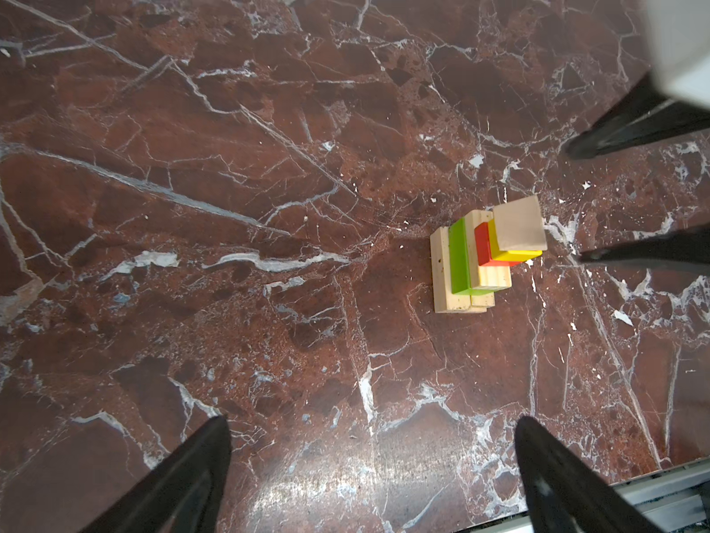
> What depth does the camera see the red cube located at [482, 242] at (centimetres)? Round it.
23 centimetres
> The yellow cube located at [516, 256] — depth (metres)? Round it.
0.21 metres
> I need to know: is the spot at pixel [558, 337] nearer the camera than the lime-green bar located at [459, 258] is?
no
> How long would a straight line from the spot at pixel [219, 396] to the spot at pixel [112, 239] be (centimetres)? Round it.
15 centimetres
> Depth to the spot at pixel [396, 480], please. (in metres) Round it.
0.25 metres
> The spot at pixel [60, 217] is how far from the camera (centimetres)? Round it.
26 centimetres
